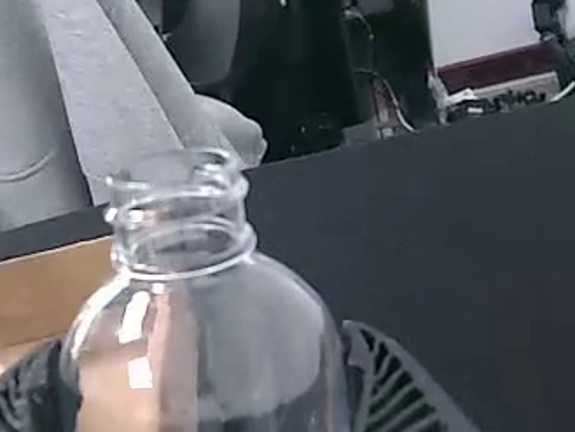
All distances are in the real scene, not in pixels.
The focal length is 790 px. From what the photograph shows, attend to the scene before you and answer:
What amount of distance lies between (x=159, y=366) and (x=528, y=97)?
149.2 centimetres

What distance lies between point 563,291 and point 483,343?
42 mm

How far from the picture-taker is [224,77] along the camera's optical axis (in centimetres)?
82.0

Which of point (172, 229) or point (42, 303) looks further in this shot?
point (42, 303)

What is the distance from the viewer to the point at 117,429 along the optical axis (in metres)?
0.108

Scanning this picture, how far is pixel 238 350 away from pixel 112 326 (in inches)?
0.75

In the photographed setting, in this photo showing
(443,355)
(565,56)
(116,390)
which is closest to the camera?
(116,390)

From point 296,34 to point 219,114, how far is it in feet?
1.133

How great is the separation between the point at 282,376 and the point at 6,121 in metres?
0.563

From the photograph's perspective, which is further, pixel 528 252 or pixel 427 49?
pixel 427 49

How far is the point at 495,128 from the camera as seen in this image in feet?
1.432

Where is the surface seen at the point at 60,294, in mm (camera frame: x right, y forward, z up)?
(-110, 377, -38)

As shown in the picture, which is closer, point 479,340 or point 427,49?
point 479,340

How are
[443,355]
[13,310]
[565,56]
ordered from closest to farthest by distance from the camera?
1. [443,355]
2. [13,310]
3. [565,56]

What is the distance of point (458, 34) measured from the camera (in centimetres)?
158.8

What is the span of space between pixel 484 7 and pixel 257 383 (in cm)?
156.1

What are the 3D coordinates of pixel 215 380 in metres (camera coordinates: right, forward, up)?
(-0.009, 0.104, -0.022)

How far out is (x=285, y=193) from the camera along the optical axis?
435 millimetres

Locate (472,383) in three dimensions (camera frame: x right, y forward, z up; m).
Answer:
(0.071, 0.309, -0.064)

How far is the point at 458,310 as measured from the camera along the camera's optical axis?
0.340m

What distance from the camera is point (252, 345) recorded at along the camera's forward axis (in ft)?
0.345

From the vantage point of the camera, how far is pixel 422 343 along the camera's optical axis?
330mm

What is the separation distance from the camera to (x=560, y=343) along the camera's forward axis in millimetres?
314
